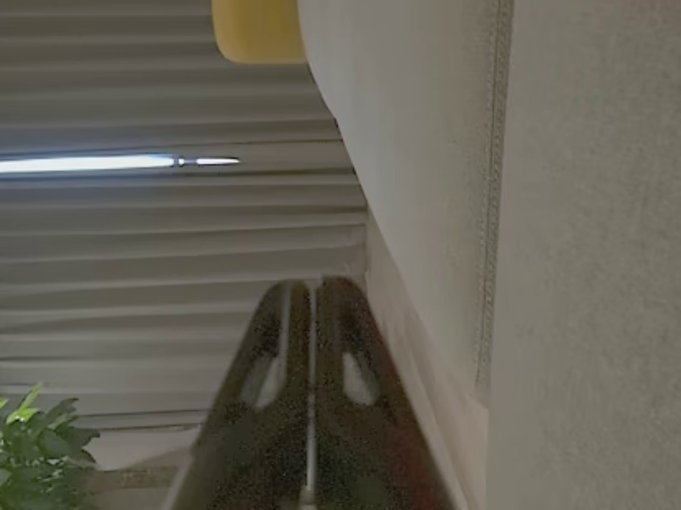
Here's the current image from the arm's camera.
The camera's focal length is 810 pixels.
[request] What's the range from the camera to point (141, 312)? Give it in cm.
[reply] 401.7 cm
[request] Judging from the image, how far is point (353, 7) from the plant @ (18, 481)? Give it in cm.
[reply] 288.4 cm
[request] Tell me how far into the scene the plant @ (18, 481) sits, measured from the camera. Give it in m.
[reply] 3.287 m
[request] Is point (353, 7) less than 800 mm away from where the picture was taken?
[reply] no
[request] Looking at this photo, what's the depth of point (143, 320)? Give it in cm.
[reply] 403.1 cm
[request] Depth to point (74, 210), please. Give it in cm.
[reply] 380.4 cm
